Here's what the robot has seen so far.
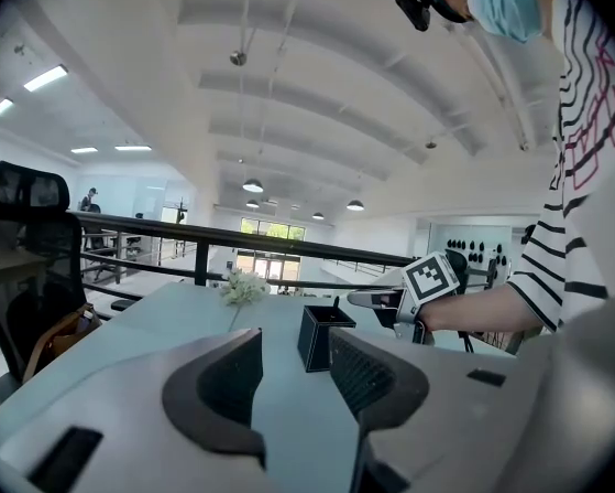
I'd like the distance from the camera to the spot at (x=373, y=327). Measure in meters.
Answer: Around 0.57 m.
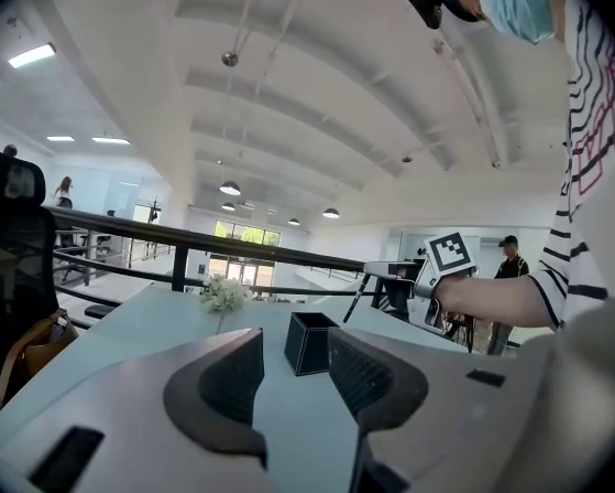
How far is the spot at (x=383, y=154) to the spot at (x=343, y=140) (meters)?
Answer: Around 1.24 m.
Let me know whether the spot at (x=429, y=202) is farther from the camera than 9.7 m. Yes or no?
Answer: No.
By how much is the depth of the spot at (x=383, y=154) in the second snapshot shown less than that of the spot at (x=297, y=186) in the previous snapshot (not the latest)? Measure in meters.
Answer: 2.37 m.
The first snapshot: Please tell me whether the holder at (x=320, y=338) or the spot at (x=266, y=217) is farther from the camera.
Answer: The spot at (x=266, y=217).
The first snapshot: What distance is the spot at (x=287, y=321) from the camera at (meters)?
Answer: Around 0.52 m.
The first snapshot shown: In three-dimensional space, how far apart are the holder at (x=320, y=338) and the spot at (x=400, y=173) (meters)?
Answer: Around 5.95 m.
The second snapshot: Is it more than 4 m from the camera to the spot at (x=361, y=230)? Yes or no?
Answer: Yes.
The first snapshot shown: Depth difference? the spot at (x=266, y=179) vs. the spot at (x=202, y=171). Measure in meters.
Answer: Around 1.84 m.
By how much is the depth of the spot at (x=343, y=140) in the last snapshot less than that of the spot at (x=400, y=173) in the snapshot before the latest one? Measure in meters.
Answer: 1.21 m.
